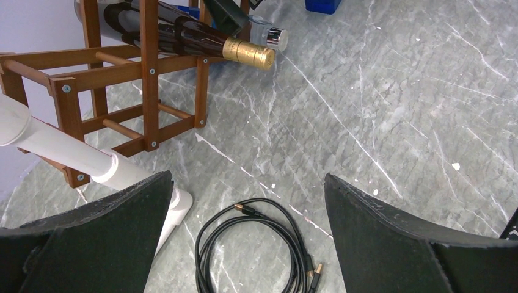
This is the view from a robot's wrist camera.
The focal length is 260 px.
**L/R offset to the silver cap from the tips, in mm?**
right: 32 mm

**Under 200 mm from my fingertips to the bottle located at 187,38? Write 1 for yes and 0 for no.**
0

**the wine rack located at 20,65 less than 200 mm from the end effector fingertips
Write 1 for yes and 0 for no.**
0

**How far is it, along the gripper's heading, from the fingertips to the silver cap, in mm?**
307 mm

